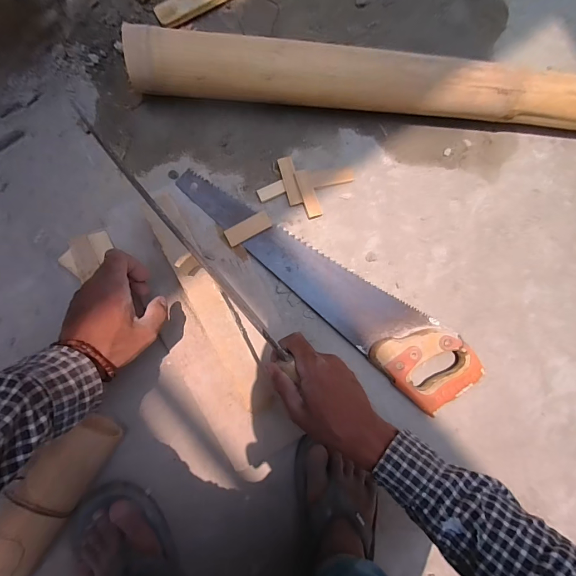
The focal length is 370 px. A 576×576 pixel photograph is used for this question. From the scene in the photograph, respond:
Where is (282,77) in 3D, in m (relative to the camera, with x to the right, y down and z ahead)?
(-0.006, -0.262, 0.506)

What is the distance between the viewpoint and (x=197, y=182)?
0.52 meters

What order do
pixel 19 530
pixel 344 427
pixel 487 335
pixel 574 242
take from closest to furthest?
pixel 344 427, pixel 19 530, pixel 487 335, pixel 574 242

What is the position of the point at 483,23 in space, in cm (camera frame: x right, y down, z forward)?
(29.7, -39.3, 60.8)

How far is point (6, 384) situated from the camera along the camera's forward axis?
0.27 m

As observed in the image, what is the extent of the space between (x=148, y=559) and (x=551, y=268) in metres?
0.73

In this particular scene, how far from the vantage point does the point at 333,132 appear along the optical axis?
0.56 m

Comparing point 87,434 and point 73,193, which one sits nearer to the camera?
point 87,434

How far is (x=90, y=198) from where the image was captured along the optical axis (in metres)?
0.50

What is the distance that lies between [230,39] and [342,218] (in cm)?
25.3

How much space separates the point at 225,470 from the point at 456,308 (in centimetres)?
41.4

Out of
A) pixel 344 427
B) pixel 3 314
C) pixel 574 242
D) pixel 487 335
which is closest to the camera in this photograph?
pixel 344 427

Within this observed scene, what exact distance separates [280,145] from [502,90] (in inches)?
12.00

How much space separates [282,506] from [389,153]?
540mm

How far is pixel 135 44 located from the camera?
0.46 metres

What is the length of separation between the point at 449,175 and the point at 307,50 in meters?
0.27

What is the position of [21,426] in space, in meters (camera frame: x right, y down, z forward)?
(-0.195, 0.103, 0.261)

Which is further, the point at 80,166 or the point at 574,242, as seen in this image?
the point at 574,242

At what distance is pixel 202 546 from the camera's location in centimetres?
47.7

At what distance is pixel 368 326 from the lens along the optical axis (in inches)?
20.82

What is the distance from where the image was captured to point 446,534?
0.30 meters

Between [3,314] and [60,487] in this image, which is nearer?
[60,487]

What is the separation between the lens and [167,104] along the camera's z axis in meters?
0.55
